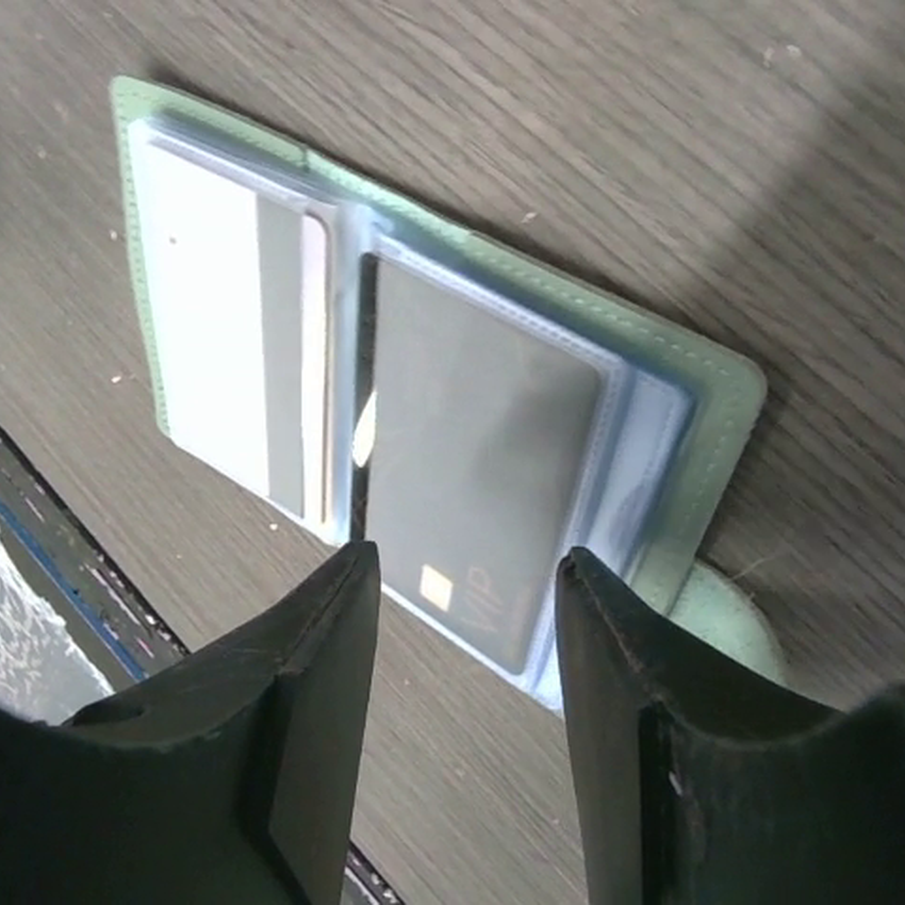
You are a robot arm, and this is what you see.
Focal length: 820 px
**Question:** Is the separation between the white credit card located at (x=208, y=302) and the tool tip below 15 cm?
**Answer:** Yep.

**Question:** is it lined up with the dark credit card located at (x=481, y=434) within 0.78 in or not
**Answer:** Yep.

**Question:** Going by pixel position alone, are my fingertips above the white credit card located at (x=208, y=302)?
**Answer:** Nope.

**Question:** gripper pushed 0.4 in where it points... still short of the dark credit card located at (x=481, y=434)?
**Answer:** Yep.

